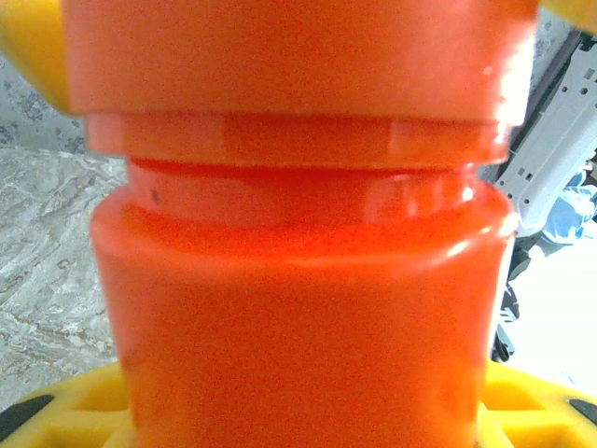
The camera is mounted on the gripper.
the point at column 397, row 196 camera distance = 2 inches.
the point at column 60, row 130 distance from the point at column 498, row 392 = 29 inches.
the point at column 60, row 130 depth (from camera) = 24 inches.
